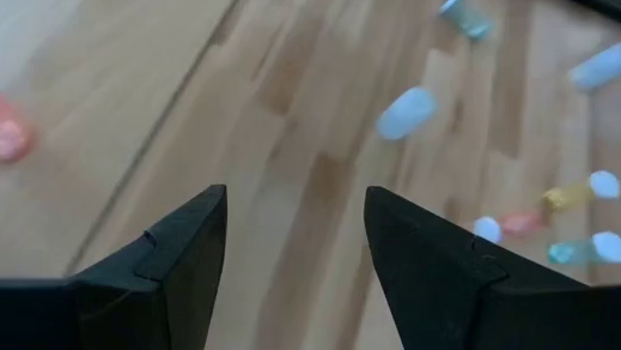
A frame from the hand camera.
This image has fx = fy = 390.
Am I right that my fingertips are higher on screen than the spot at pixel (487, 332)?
yes

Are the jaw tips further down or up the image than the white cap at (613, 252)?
up

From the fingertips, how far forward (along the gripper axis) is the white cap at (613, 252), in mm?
193

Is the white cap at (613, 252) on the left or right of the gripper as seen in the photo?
right

